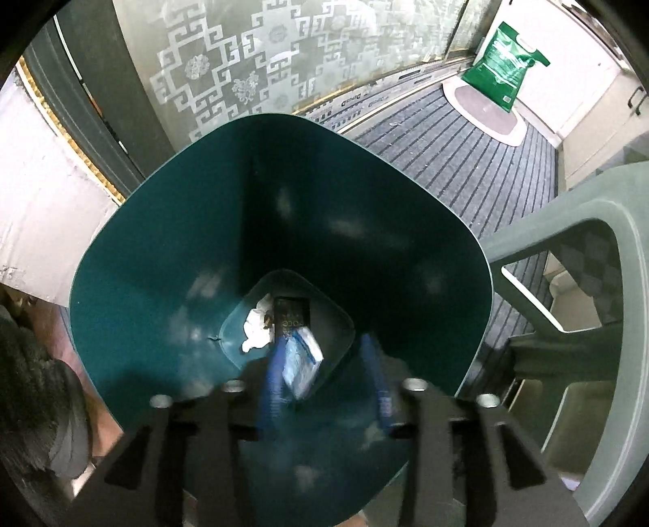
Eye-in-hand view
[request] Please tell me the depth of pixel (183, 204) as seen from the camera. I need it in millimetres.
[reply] 169 millimetres
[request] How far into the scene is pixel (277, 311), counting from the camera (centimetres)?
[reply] 36.4 centimetres
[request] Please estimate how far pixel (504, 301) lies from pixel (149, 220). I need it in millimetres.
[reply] 595 millimetres
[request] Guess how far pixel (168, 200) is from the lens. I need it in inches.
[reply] 6.0 inches
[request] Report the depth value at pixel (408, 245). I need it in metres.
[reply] 0.184 metres
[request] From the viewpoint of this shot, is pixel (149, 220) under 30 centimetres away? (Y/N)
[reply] Y
